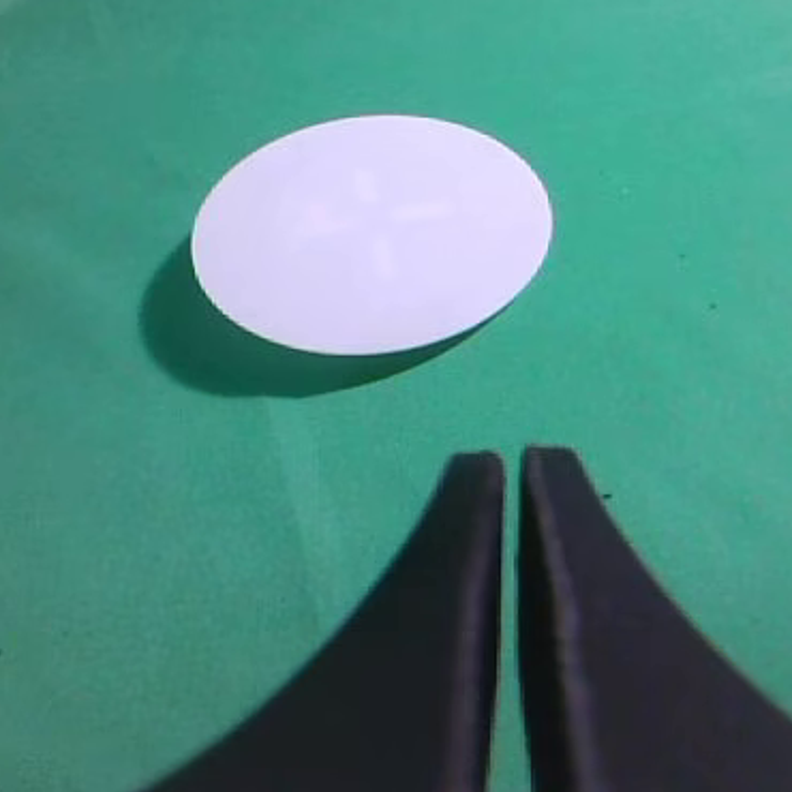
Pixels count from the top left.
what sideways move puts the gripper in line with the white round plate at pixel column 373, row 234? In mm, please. Just about 44 mm to the left.
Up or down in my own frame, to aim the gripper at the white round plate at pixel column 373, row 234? Move down.
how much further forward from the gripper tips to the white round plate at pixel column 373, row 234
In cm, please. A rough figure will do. 22 cm or so.
